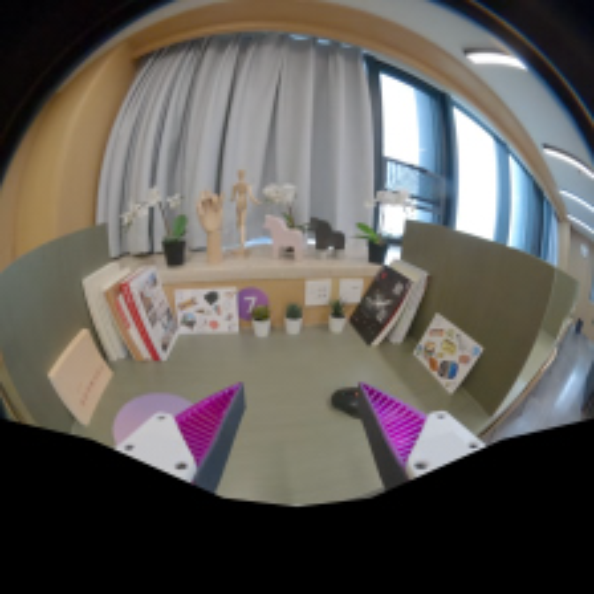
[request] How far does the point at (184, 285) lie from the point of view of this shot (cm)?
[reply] Approx. 68.6 cm.
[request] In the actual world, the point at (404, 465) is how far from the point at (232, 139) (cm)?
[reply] Approx. 113.8 cm.
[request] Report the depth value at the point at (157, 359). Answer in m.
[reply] Approx. 0.567 m.
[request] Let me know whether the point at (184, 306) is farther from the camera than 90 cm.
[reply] No.
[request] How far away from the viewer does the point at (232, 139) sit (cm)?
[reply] Approx. 83.4 cm.
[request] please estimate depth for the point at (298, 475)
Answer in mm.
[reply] Approx. 314 mm.
